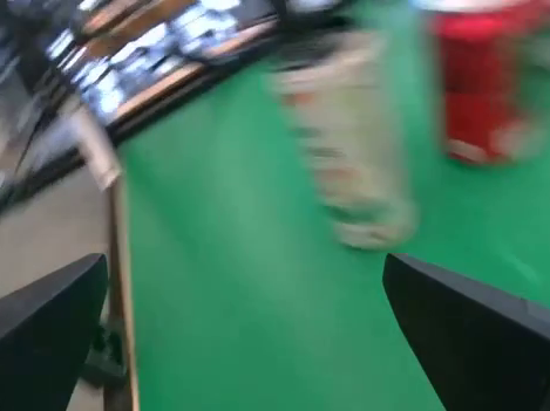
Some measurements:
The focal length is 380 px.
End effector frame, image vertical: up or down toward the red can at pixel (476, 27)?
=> Up.
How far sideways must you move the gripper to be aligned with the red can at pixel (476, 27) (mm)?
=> Right 146 mm.
